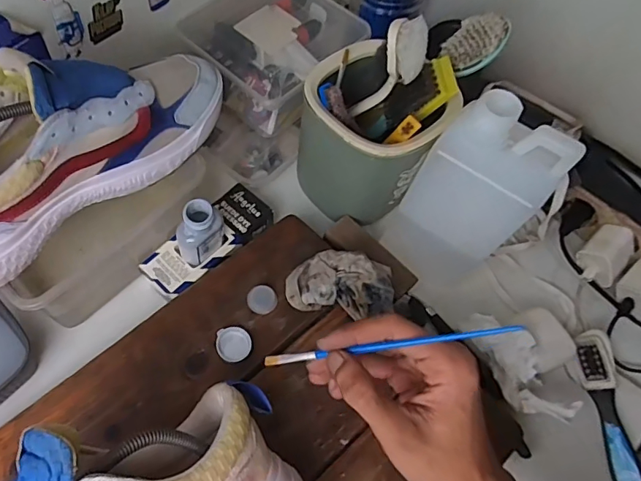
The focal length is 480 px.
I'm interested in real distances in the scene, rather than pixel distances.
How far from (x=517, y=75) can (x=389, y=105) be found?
0.297m

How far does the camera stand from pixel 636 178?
616 millimetres

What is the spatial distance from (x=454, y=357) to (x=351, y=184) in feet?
0.696

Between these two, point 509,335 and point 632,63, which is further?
point 632,63

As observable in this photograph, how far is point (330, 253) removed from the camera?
44.3cm

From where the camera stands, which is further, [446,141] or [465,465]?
[446,141]

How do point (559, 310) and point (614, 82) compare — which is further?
point (614, 82)

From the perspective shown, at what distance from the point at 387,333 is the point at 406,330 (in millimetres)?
12

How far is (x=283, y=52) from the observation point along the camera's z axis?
20.79 inches

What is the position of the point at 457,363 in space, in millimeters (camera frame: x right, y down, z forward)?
(78, 73, 304)

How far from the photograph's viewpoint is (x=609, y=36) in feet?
1.868

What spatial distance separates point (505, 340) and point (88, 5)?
48.2cm

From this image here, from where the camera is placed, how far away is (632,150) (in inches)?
24.56

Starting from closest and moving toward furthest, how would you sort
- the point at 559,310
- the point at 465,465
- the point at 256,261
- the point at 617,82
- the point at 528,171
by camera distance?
the point at 465,465
the point at 528,171
the point at 256,261
the point at 559,310
the point at 617,82

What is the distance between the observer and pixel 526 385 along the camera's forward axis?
46.9 cm

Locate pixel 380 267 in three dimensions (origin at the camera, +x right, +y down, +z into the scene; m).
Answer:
(0.052, 0.026, 0.468)

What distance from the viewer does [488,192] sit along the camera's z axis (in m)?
0.386

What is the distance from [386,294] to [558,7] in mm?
398

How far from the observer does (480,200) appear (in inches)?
15.63

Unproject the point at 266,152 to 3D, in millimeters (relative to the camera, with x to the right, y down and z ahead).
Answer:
(-67, -104, 564)

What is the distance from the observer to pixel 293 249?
0.473m

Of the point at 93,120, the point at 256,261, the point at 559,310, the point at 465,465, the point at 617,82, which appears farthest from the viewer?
the point at 617,82

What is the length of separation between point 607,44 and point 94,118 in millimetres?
540
